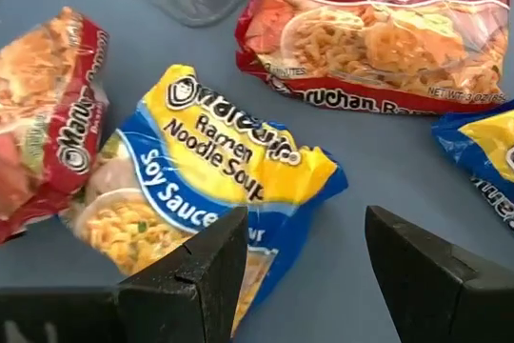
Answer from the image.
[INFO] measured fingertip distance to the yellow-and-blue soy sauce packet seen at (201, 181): 56mm
